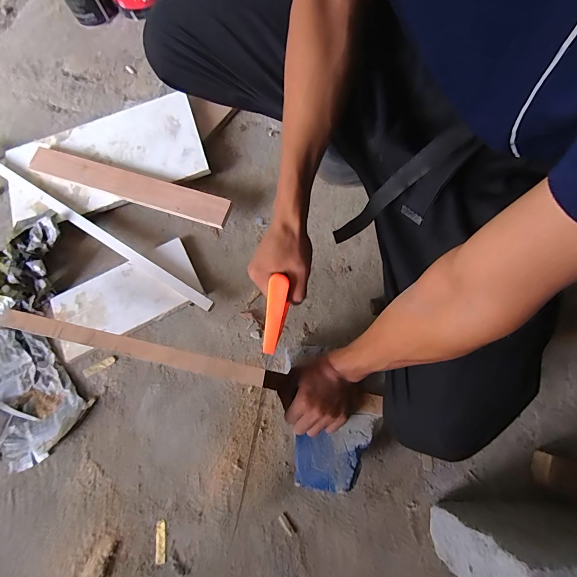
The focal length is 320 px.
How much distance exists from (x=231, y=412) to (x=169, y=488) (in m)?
0.150

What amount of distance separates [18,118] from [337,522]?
1.117 m

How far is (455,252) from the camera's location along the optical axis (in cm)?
24.3

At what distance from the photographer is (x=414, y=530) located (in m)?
0.485

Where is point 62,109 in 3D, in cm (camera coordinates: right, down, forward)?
(-55.3, -43.8, 82.4)

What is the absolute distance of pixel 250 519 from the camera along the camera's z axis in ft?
1.675

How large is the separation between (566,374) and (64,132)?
113.0 centimetres

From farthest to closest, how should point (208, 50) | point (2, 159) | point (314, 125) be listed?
point (2, 159), point (208, 50), point (314, 125)

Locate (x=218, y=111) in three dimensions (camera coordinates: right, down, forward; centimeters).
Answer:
(-16.2, -41.5, 77.1)

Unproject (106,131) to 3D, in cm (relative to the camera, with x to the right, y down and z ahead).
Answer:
(-40.8, -35.3, 75.1)

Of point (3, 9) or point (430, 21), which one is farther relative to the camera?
point (3, 9)

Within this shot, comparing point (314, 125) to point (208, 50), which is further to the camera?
point (208, 50)

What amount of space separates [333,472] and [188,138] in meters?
0.689

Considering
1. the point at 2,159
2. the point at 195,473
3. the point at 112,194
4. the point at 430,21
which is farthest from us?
the point at 2,159

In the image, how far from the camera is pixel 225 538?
0.507m

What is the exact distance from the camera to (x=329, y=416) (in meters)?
0.432

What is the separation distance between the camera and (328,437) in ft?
1.549

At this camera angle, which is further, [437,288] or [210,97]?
[210,97]

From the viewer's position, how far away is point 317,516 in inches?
19.99

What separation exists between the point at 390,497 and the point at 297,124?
553mm

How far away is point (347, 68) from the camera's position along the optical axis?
13.73 inches

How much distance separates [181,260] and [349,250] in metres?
0.332

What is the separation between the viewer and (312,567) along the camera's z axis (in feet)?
1.599
